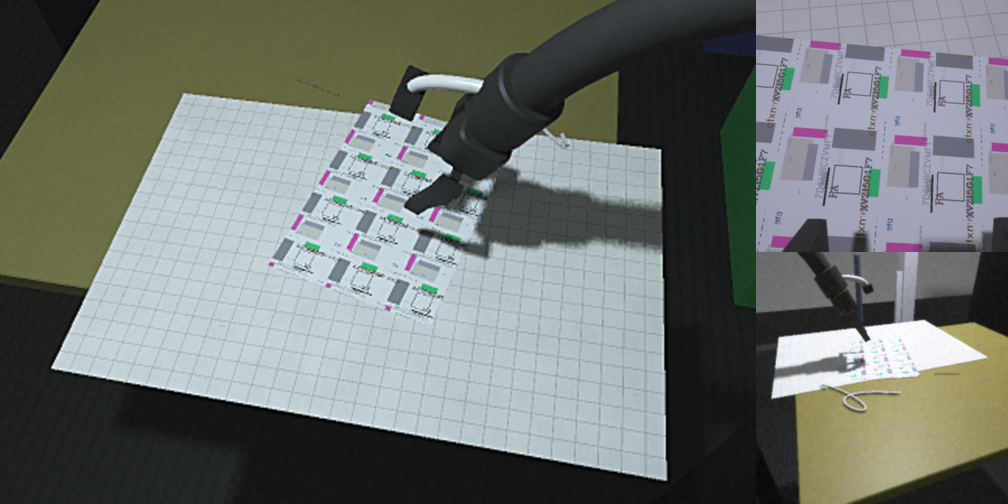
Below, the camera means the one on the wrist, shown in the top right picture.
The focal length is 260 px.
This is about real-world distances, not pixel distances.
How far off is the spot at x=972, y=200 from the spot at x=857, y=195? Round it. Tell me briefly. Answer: About 8 centimetres, straight-line.
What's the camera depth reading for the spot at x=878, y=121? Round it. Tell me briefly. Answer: 21 centimetres from the camera.
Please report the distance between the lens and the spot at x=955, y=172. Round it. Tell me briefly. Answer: Close to 19 centimetres.
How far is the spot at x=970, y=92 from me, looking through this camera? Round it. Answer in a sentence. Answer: The spot at x=970, y=92 sits about 21 centimetres away.
